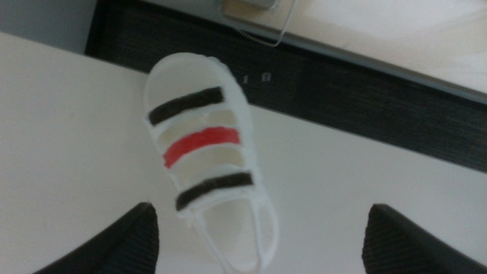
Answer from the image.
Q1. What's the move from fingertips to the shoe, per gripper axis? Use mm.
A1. 25 millimetres left, 4 millimetres up, 60 millimetres forward

